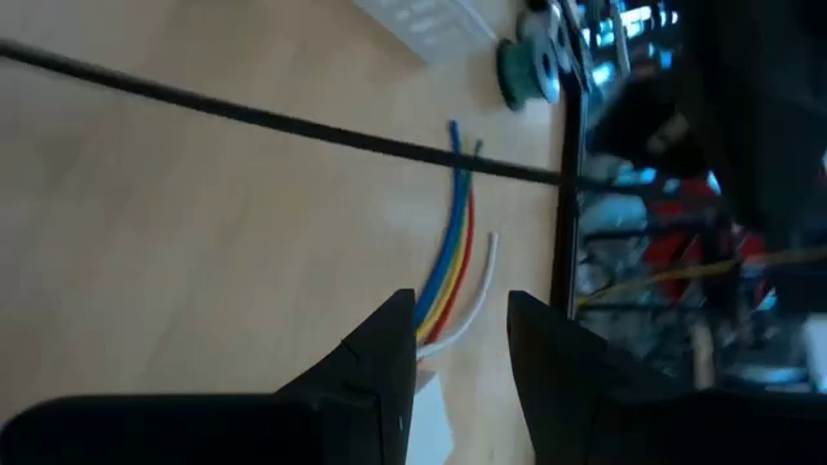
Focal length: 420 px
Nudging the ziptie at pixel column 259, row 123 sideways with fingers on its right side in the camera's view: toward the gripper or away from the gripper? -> away from the gripper
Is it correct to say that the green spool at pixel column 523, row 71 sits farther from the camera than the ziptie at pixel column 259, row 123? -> yes
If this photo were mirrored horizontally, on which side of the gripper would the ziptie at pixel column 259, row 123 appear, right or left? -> right
